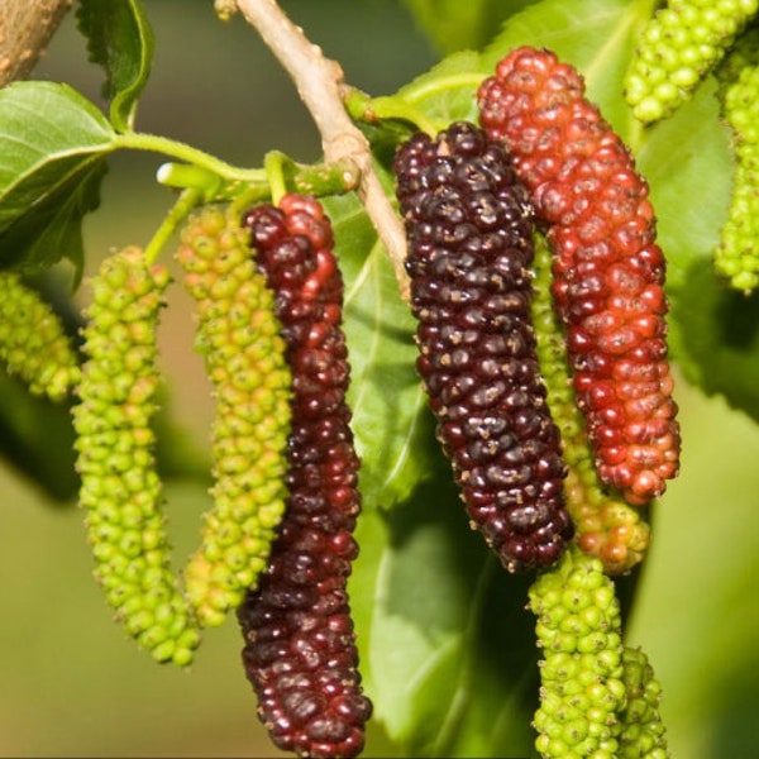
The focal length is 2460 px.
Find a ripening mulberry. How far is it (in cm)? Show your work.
Pixel: (314, 510)
Endpoints: (306, 199), (310, 753)
Size in pixels = √((310 - 306)² + (753 - 199)²) = 554 px
Actual size ≈ 7.7 cm
Distance = focal length × actual size / size in pixels = 2460 × 7.7 / 554 = 34.2 cm
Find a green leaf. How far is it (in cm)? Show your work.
Pixel: (378, 362)
Endpoints: (351, 195), (401, 501)
Size in pixels = √((401 - 351)² + (501 - 195)²) = 310 px
Actual size ≈ 5.3 cm
Distance = focal length × actual size / size in pixels = 2460 × 5.3 / 310 = 42.1 cm
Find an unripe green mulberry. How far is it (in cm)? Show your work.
Pixel: (238, 411)
Endpoints: (223, 210), (238, 605)
Size in pixels = √((238 - 223)² + (605 - 210)²) = 395 px
Actual size ≈ 5.3 cm
Distance = focal length × actual size / size in pixels = 2460 × 5.3 / 395 = 33.0 cm
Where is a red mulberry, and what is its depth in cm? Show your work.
Pixel: (596, 263)
Endpoints: (535, 51), (657, 495)
Size in pixels = √((657 - 535)² + (495 - 51)²) = 460 px
Actual size ≈ 6.4 cm
Distance = focal length × actual size / size in pixels = 2460 × 6.4 / 460 = 34.2 cm
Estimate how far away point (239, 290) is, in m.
0.331
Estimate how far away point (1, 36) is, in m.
0.392
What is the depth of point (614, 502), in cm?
35.5
